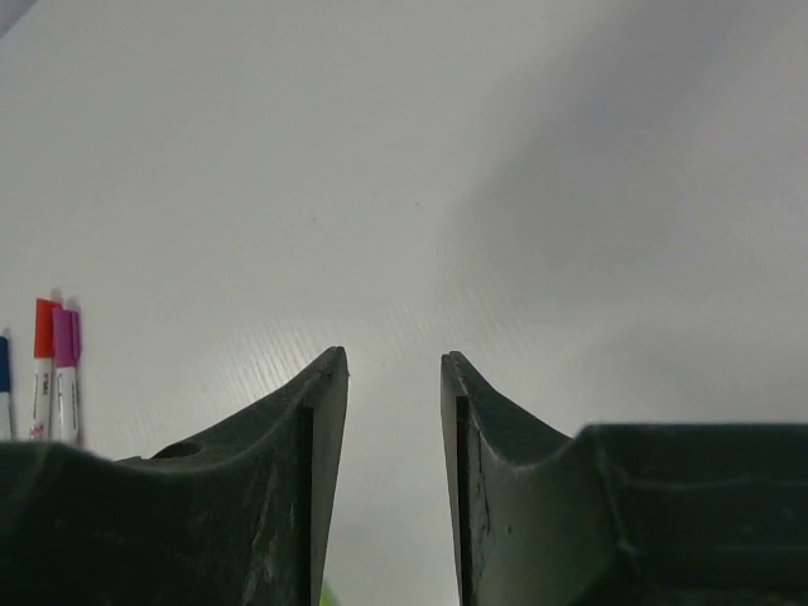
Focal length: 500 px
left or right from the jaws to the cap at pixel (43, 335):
left
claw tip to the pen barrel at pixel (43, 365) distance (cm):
31.8
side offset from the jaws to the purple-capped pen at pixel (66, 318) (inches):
left by 9.2
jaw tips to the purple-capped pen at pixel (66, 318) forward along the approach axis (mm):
120
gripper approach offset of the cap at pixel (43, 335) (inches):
4.5
